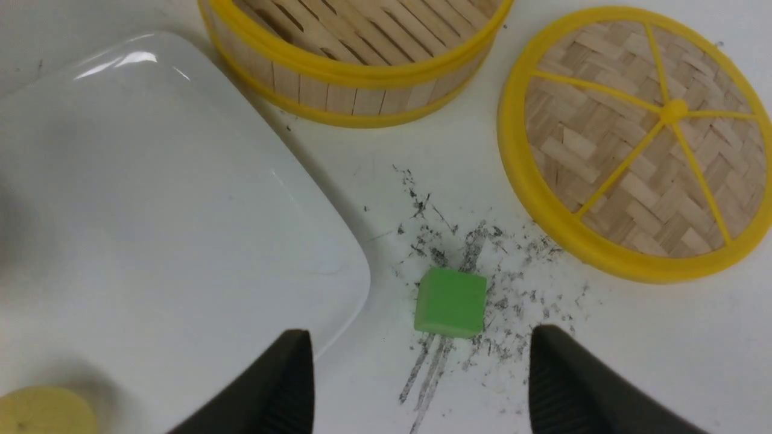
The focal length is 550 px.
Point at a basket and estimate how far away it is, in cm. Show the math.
Location: (360, 64)
Opposite edges: (229, 63), (480, 63)
Apparent size = 480 - 229 = 251 px
Physical size ≈ 17.3 cm
Distance = focal length * physical size / apparent size = 550 * 17.3 / 251 = 37.9 cm
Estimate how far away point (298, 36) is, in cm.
36.4
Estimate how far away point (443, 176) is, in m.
0.39
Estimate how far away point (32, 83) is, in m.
0.36
